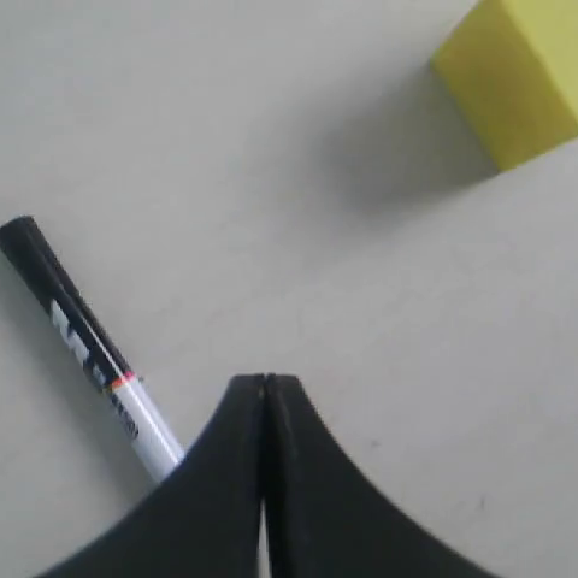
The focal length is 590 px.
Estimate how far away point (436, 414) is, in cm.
25.3
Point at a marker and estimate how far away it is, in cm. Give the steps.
Location: (87, 343)
Edge pixels: (76, 356), (107, 335)
Apparent size = sqrt((107 - 76)^2 + (356 - 335)^2) = 37 px
True size: about 1.4 cm
Distance from the camera = focal length * true size / apparent size = 590 * 1.4 / 37 = 22.3 cm
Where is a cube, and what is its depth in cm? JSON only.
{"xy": [549, 66], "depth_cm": 20.6}
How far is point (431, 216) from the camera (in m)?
0.258
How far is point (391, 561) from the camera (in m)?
0.061
